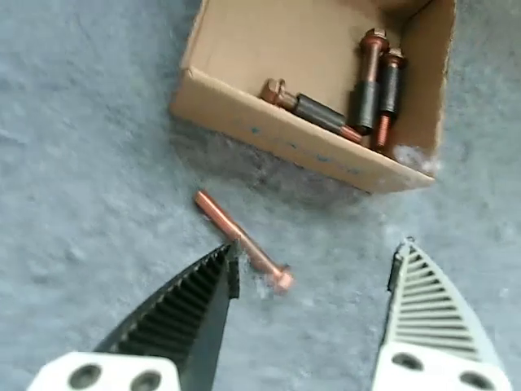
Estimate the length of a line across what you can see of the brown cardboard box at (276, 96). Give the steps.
Real size ~ 16.5 cm
Edges: (173, 96), (444, 96)
Size in pixels = 444 - 173 = 271 px
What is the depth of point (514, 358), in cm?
27.9
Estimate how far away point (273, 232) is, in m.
0.229
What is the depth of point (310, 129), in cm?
18.7
